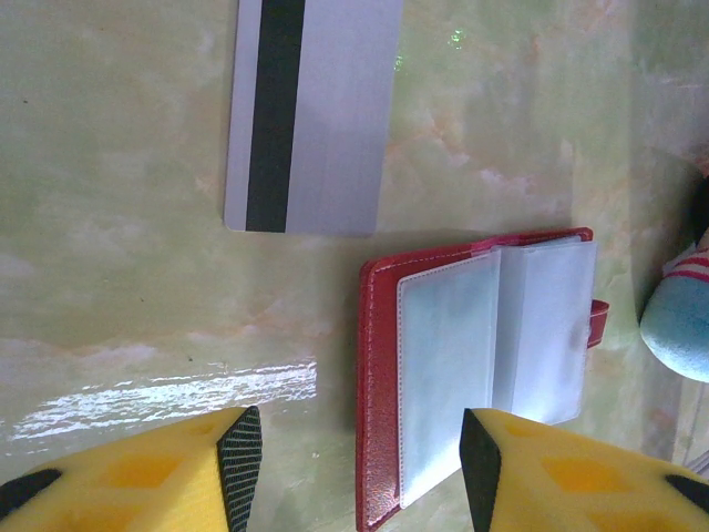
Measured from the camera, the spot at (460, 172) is 0.174 m away.
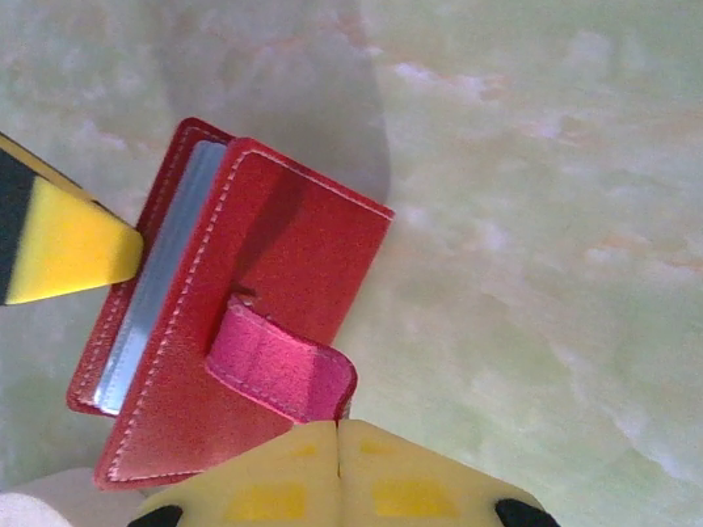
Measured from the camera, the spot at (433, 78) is 0.185 m away.
